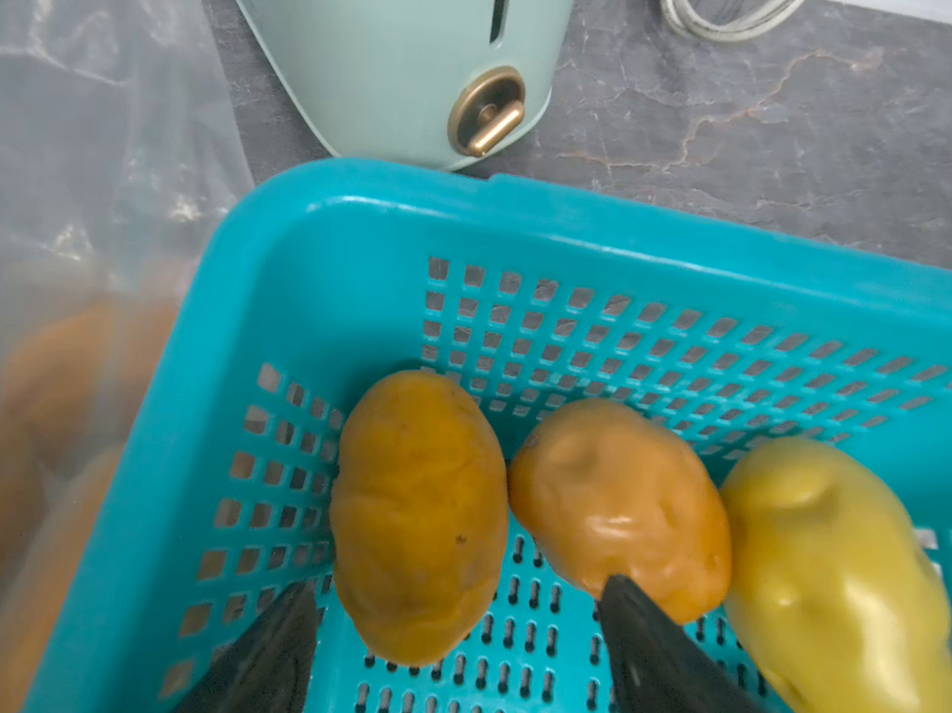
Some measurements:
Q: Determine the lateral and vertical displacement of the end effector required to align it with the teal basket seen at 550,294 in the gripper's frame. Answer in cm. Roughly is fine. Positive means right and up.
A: 3, 5
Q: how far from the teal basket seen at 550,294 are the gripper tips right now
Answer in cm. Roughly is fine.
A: 8
